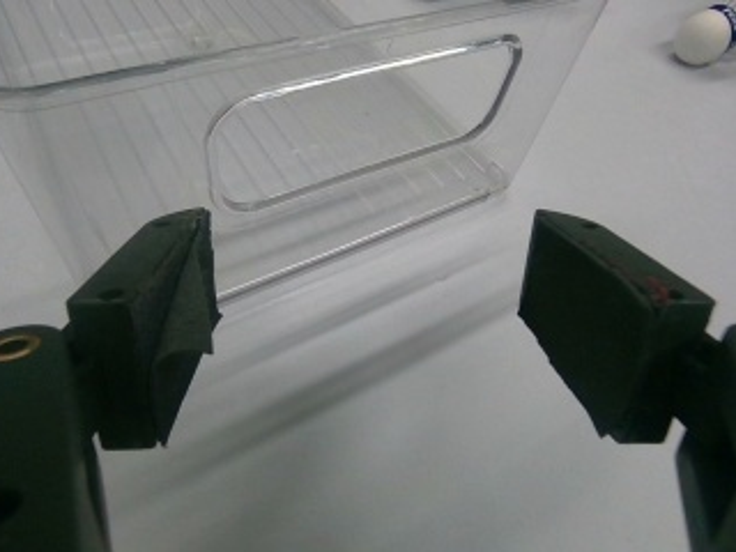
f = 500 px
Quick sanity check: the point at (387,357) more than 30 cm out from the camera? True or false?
False.

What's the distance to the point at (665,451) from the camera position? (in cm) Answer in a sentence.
The camera is 14.5 cm from the point at (665,451).

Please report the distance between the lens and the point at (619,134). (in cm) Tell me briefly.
Maybe 23.4 cm.

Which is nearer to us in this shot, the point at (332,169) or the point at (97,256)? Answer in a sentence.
The closer one is the point at (97,256).

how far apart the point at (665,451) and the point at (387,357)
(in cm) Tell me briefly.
Roughly 8.3 cm.

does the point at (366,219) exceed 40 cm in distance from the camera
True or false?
False.

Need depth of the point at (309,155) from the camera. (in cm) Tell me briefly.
Maybe 19.2 cm.

